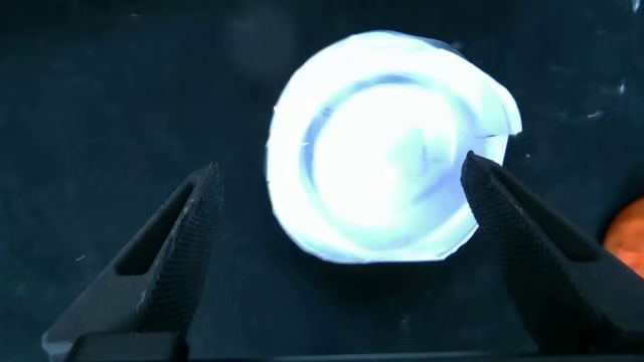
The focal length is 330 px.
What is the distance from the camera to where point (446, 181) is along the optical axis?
5.76 inches

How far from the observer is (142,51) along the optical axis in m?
0.147

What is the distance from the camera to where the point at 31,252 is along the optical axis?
6.95 inches

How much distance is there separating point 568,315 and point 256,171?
0.434 ft

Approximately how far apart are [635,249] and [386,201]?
131 millimetres

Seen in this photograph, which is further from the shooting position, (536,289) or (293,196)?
(293,196)

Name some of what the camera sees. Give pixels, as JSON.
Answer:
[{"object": "flat white lid", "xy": [387, 160]}]

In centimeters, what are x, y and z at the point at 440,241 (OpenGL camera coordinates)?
(5.6, -2.8, -14.6)

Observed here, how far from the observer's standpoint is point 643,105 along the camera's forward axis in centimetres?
15.8

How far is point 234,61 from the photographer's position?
149 millimetres

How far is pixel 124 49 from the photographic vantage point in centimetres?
14.7

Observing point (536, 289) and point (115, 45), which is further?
point (115, 45)

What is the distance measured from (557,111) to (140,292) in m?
0.190

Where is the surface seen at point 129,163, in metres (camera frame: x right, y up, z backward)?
(-0.094, 0.008, -0.163)

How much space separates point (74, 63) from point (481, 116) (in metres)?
0.181

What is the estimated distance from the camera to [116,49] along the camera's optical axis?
0.482 feet

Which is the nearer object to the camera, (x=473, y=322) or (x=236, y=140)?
(x=236, y=140)

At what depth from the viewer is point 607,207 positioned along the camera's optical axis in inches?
6.92
